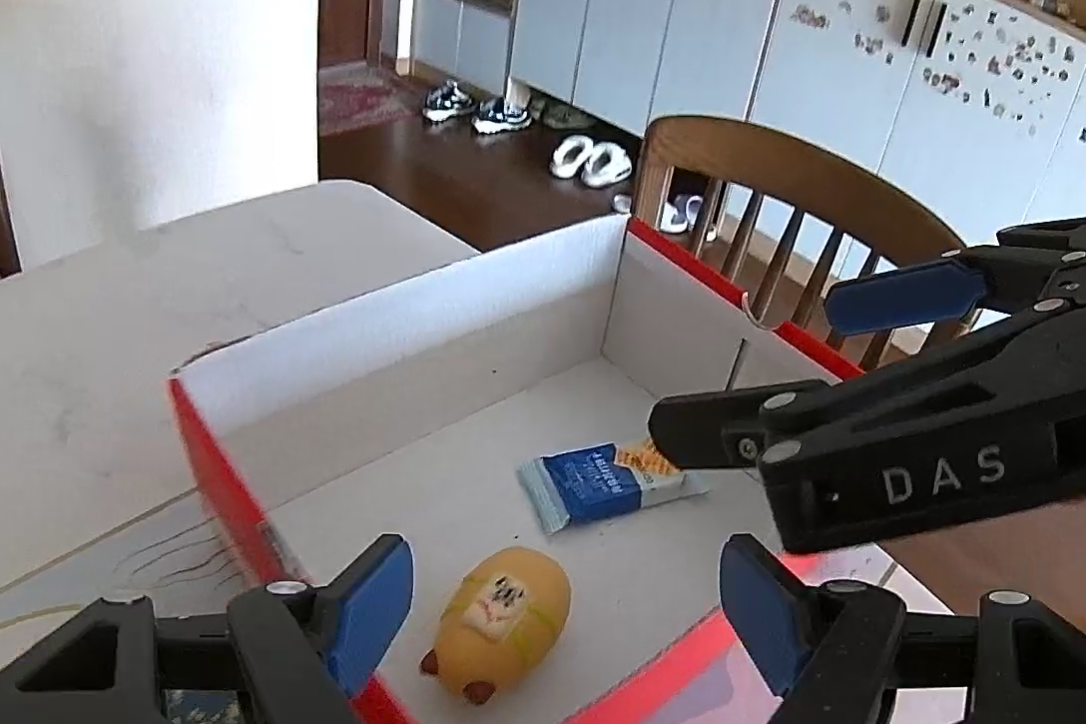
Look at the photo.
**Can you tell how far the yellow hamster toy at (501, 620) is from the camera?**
28.8 cm, roughly.

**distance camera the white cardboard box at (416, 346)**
The camera is 37.8 cm from the white cardboard box at (416, 346).

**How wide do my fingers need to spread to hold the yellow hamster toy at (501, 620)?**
The yellow hamster toy at (501, 620): about 4.6 cm.

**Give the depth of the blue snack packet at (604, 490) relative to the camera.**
It's about 39.3 cm away.

